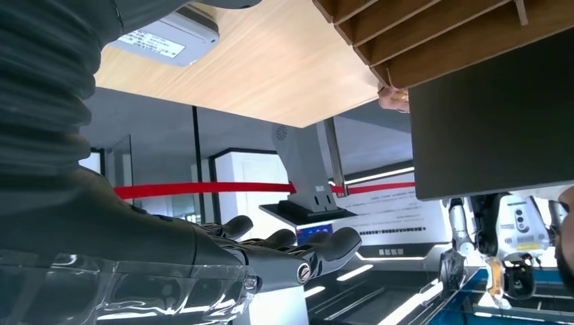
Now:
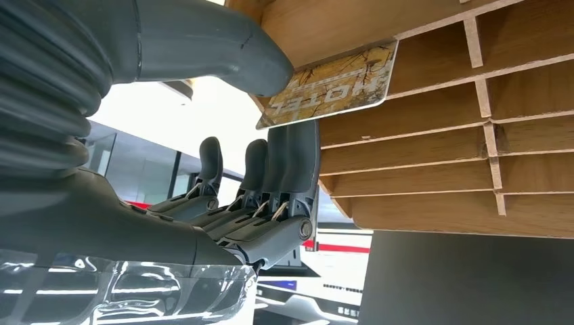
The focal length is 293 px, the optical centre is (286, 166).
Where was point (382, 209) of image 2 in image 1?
[415, 66]
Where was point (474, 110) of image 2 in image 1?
out of view
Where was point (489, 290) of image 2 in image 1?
[523, 108]
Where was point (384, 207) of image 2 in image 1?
[416, 64]
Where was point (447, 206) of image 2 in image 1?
[472, 39]
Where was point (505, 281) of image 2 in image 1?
[536, 97]
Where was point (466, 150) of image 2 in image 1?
out of view
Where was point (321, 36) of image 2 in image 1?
out of view
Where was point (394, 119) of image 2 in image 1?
out of view
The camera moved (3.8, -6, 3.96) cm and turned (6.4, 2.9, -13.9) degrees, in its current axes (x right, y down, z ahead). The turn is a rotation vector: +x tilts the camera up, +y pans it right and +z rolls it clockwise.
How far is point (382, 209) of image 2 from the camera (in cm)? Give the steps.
Match in image 1: (415, 66)
Lens distortion: small
Corrected for the turn = (415, 66) rotated by (-6.4, -2.9, 13.9) degrees = (410, 133)
Shift in y = 133 − 209 = -76 px
Pixels from centre = 133 − 166 = -33 px
Depth = (focal length × move down − pixels from centre × move ahead) / shift = (293 × (-6) − (-33) × 3.96) / (-76) = (-1758 − (-130.68)) / (-76) = -1627.32 / (-76) = 21.4 cm
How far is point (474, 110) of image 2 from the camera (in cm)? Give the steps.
Match in image 1: out of view, so can't triangulate
Depth ≈ 12.6 cm
